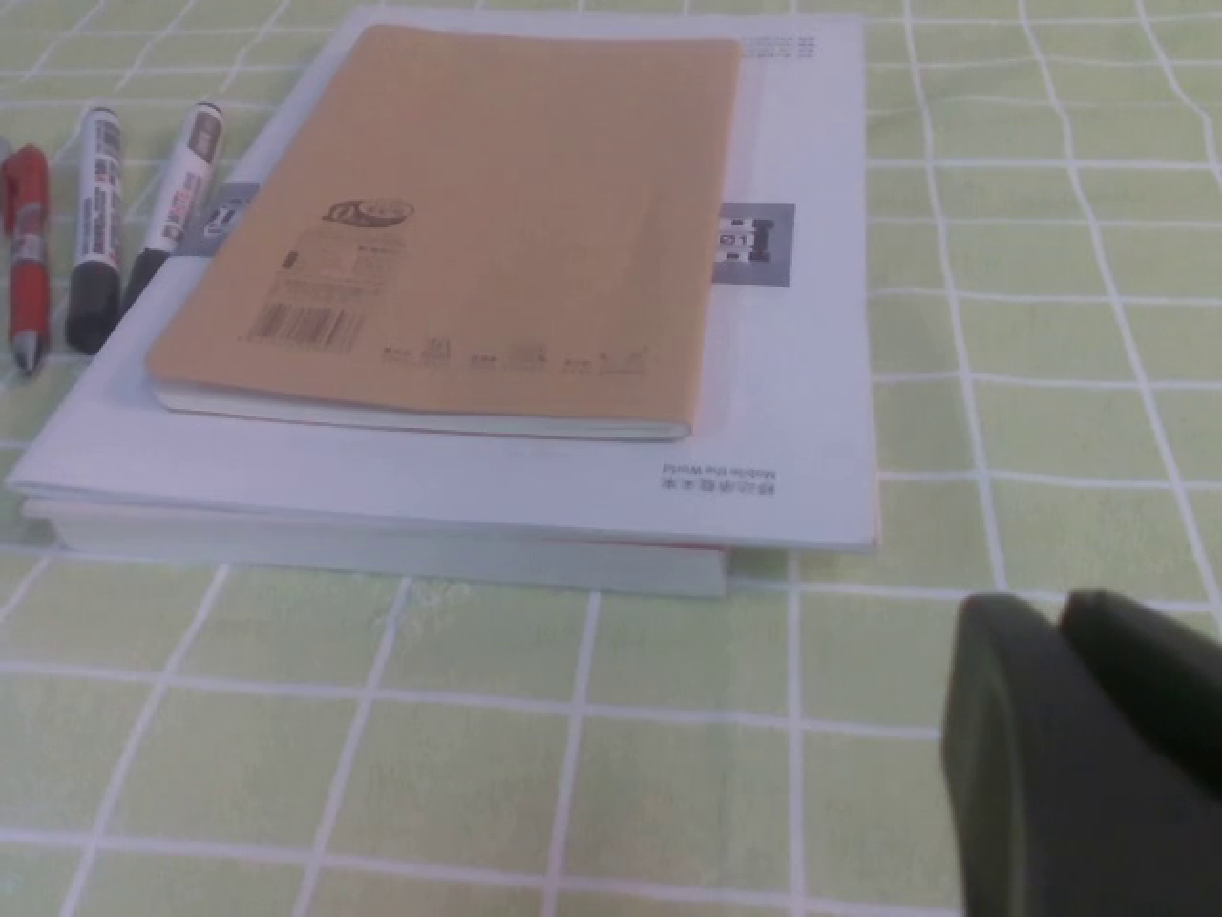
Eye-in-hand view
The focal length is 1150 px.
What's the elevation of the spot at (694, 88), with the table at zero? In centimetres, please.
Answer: 2.9 cm
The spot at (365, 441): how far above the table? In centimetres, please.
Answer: 2.2 cm
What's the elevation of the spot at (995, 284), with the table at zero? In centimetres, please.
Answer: 0.0 cm
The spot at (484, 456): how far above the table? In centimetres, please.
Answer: 2.1 cm
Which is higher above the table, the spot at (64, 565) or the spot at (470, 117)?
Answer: The spot at (470, 117)
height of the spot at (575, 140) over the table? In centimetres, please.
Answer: 3.0 cm
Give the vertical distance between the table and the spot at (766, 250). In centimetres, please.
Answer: 2.2 cm
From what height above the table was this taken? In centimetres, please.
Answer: 21.4 cm
